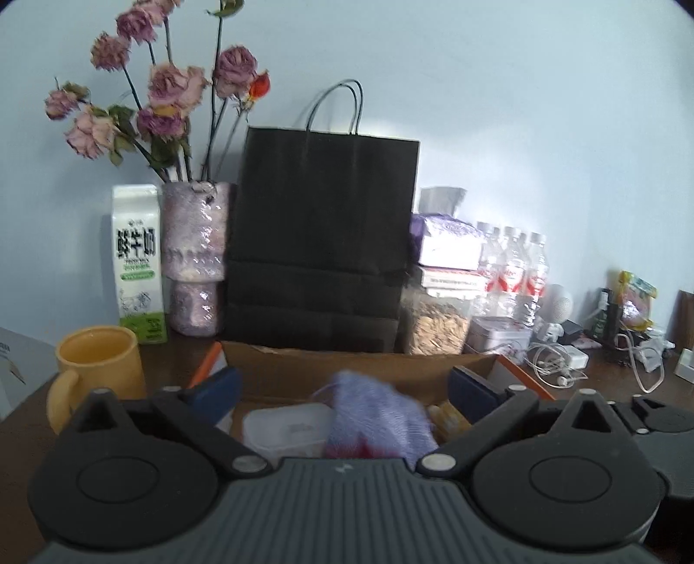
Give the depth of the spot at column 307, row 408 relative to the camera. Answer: The depth at the spot at column 307, row 408 is 0.210 metres.
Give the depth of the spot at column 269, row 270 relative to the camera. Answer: The depth at the spot at column 269, row 270 is 0.460 metres.
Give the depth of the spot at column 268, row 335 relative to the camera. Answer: The depth at the spot at column 268, row 335 is 0.478 metres.
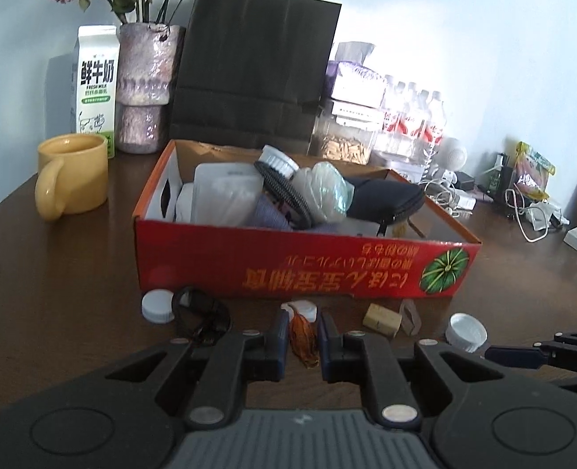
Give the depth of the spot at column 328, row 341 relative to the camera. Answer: The depth at the spot at column 328, row 341 is 0.102 metres.
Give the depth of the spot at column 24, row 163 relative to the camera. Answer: The depth at the spot at column 24, row 163 is 0.610 metres.
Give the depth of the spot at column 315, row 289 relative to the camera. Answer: The depth at the spot at column 315, row 289 is 0.285 metres.
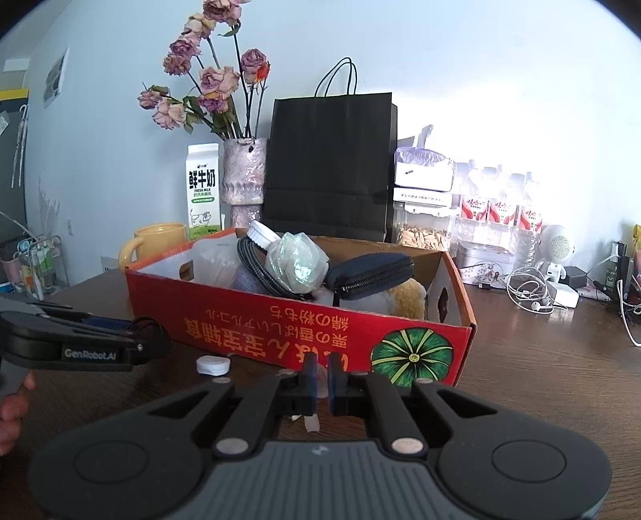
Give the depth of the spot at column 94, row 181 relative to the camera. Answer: The depth at the spot at column 94, row 181 is 0.972 metres.
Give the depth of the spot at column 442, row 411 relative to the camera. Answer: The depth at the spot at column 442, row 411 is 0.067 metres.
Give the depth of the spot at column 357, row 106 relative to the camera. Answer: The depth at the spot at column 357, row 106 is 0.476 metres.
